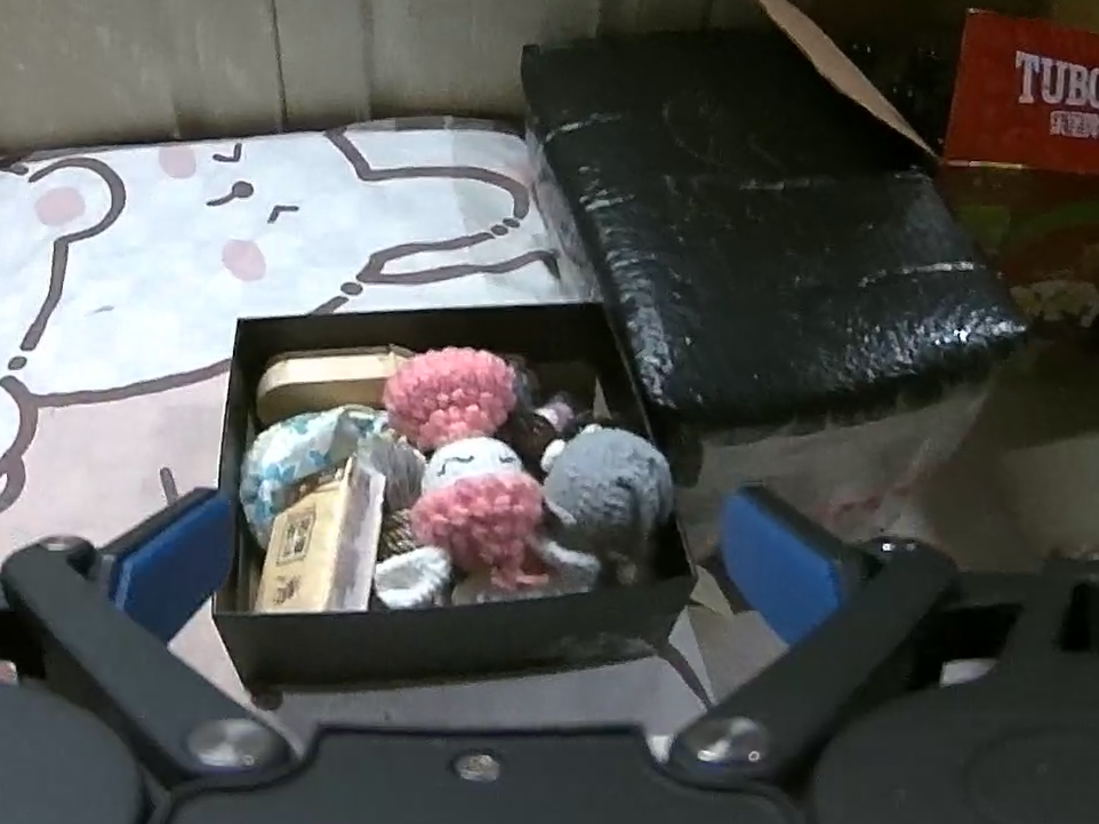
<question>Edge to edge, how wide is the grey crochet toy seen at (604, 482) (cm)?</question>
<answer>5.4 centimeters</answer>
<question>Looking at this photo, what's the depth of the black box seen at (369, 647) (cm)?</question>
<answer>32.7 centimeters</answer>
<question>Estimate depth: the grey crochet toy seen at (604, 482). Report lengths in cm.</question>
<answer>34.0 centimeters</answer>
